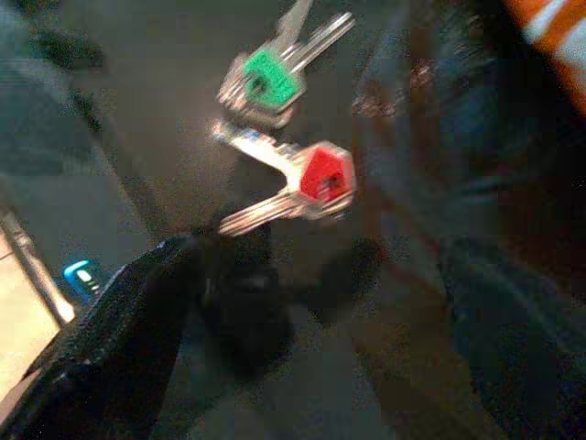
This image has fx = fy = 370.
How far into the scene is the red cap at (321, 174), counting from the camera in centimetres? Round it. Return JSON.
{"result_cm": 15}
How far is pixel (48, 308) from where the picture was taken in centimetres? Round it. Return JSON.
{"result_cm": 13}
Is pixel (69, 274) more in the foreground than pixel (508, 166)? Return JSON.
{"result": true}
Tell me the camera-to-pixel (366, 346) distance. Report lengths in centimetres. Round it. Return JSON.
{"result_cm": 15}
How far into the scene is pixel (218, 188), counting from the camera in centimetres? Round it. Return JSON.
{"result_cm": 15}
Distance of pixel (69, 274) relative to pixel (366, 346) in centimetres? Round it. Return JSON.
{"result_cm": 12}
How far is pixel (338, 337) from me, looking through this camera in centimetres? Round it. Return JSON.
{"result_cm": 15}
